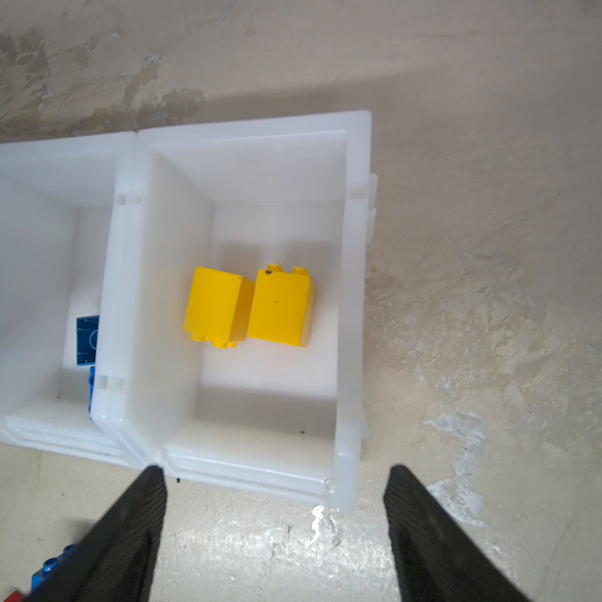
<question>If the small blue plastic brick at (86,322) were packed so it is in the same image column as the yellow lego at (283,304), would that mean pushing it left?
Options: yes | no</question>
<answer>no</answer>
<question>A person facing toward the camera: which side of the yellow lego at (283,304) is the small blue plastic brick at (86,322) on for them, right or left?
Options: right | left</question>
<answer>right</answer>
